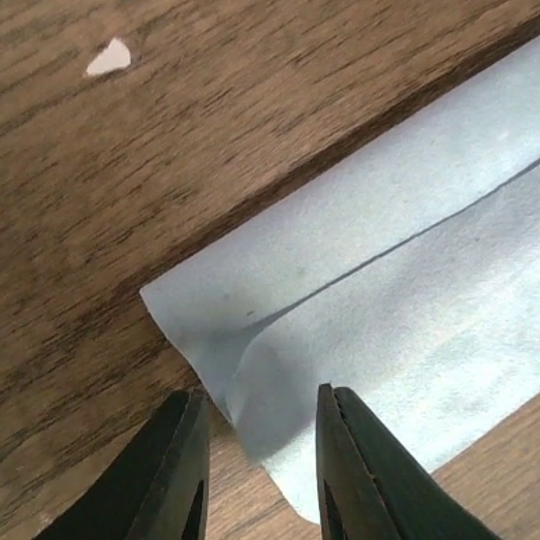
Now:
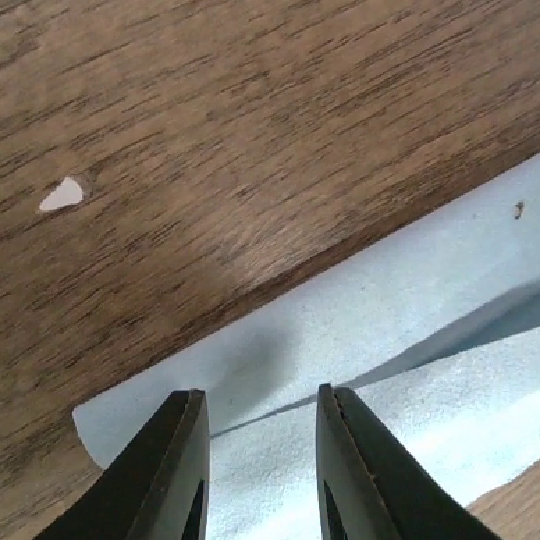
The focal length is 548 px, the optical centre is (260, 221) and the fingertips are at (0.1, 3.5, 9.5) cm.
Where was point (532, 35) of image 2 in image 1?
out of view
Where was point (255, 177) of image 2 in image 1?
[310, 42]
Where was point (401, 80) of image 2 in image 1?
out of view
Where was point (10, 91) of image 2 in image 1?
out of view
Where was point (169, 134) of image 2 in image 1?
out of view
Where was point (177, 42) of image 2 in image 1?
out of view
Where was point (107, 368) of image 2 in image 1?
[160, 244]
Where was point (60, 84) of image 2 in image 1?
out of view
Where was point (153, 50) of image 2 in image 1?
out of view
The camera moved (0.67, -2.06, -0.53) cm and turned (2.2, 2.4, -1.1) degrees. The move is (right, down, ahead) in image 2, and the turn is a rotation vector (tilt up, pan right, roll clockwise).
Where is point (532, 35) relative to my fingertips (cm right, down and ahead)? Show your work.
In image 1: out of view, so can't triangulate
Estimated depth ~ 11.9 cm
Right of the camera = (x - centre x) * depth / focal length = (532 - 260) * 11.9 / 548 = 5.9 cm
Down from the camera = (y - centre y) * depth / focal length = (35 - 221) * 11.9 / 548 = -4.0 cm
Offset = (right, down, depth) - fingertips = (5.9, -4.0, 11.9) - (0.1, 3.5, 9.5) = (5.8, -7.5, 2.4) cm
Between the fingers? no
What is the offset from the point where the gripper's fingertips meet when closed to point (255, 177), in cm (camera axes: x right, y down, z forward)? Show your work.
In image 1: (310, 42)
Lens distortion: small
Corrected for the turn = (310, 42) rotated by (-2.2, -2.4, 1.1) degrees = (290, 66)
Parallax in y = 66 - 177 = -111 px
Pixels from centre = 66 - 221 = -155 px
Depth = (focal length * move down - pixels from centre * move ahead) / parallax = (548 * (-2.06) - (-155) * (-0.53)) / (-111) = (-1128.88 - 82.15) / (-111) = -1211.03 / (-111) = 10.9 cm
Right of the camera = (x - centre x) * depth / focal length = (255 - 260) * 10.9 / 548 = -0.1 cm
Down from the camera = (y - centre y) * depth / focal length = (177 - 221) * 10.9 / 548 = -0.9 cm
Offset = (right, down, depth) - fingertips = (-0.1, -0.9, 10.9) - (0.1, 3.5, 9.5) = (-0.2, -4.4, 1.4) cm
Between the fingers? no
